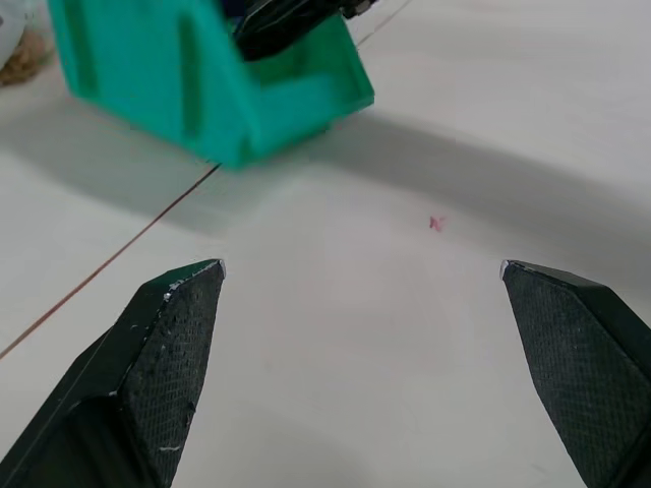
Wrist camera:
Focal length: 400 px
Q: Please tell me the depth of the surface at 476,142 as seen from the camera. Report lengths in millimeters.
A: 269
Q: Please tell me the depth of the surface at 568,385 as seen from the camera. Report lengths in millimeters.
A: 75
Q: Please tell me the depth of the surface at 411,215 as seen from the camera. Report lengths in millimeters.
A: 216
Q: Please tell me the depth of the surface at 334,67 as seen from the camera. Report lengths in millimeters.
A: 236
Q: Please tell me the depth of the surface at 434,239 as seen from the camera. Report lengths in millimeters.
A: 204
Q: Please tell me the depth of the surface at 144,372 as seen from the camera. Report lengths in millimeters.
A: 62
